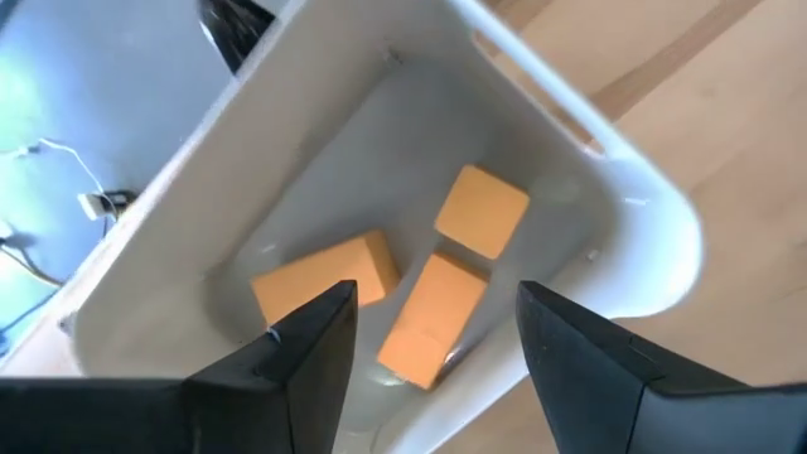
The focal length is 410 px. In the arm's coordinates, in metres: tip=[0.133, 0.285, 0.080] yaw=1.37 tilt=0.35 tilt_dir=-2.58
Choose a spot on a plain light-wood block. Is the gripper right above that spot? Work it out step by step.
Plain light-wood block: at (357, 260)
Going straight down, the gripper lands at: (474, 251)
Offset right in the picture ≈ -0.048 m
Offset up in the picture ≈ -0.001 m
Picture right, in the arm's axes = (cos(yaw), sin(yaw)) = (cos(1.37), sin(1.37)) = (0.199, 0.980)
Picture up, in the arm's axes = (-sin(yaw), cos(yaw)) = (-0.980, 0.199)
Move = offset right × picture right + offset up × picture up = -0.048 × (0.199, 0.980) + (-0.001) × (-0.980, 0.199) = (-0.009, -0.047) m
Target = tip + move = (0.133, 0.285) + (-0.009, -0.047) = (0.124, 0.238) m
Distance to move = √((-0.009)² + (-0.047)²) = 0.048 m
Lined up (within 0.02 m)? 0.048 ≥ 0.02, so no
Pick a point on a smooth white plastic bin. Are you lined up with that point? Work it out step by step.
Smooth white plastic bin: at (368, 102)
Going straight down, the gripper lands at: (474, 251)
Offset right in the picture ≈ -0.050 m
Offset up in the picture ≈ 0.072 m
Picture right, in the arm's axes = (cos(yaw), sin(yaw)) = (cos(1.37), sin(1.37)) = (0.199, 0.980)
Picture up, in the arm's axes = (-sin(yaw), cos(yaw)) = (-0.980, 0.199)
Move = offset right × picture right + offset up × picture up = -0.050 × (0.199, 0.980) + 0.072 × (-0.980, 0.199) = (-0.081, -0.035) m
Target = tip + move = (0.133, 0.285) + (-0.081, -0.035) = (0.052, 0.250) m
Distance to move = √((-0.081)² + (-0.035)²) = 0.088 m
Lined up (within 0.02 m)? 0.088 ≥ 0.02, so no
